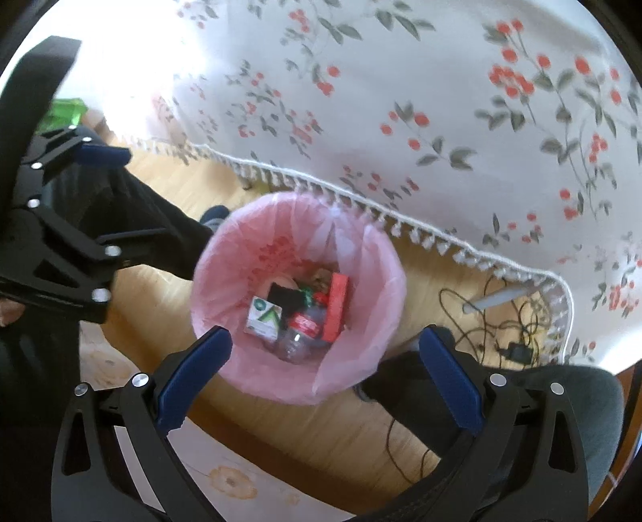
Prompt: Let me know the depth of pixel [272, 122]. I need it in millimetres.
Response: 247 millimetres

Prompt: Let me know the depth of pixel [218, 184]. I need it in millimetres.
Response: 735 millimetres

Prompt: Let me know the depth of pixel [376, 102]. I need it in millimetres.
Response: 157 millimetres

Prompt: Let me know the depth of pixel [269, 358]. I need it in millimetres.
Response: 394 millimetres

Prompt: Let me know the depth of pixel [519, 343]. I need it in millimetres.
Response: 516 millimetres

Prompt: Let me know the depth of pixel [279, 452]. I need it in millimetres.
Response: 447 millimetres

